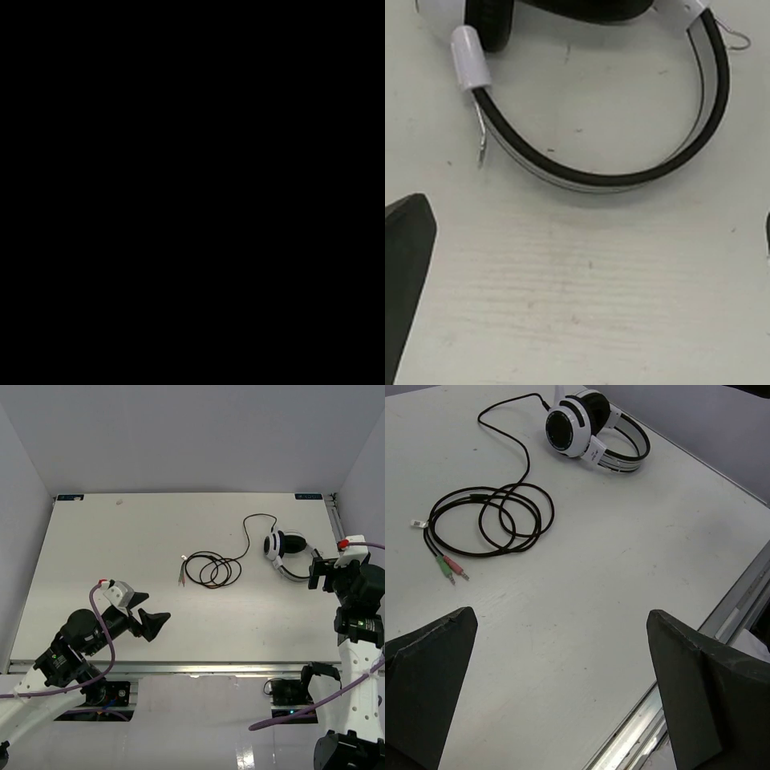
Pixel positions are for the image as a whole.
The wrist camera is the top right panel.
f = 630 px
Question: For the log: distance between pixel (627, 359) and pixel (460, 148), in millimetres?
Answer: 157 millimetres

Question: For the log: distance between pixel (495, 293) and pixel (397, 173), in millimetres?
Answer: 92 millimetres

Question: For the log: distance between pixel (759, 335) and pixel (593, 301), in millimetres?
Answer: 97 millimetres

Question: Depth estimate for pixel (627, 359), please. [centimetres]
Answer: About 35 centimetres from the camera.

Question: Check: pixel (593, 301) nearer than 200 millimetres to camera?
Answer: Nope

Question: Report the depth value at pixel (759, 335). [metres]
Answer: Roughly 0.36 metres from the viewpoint.

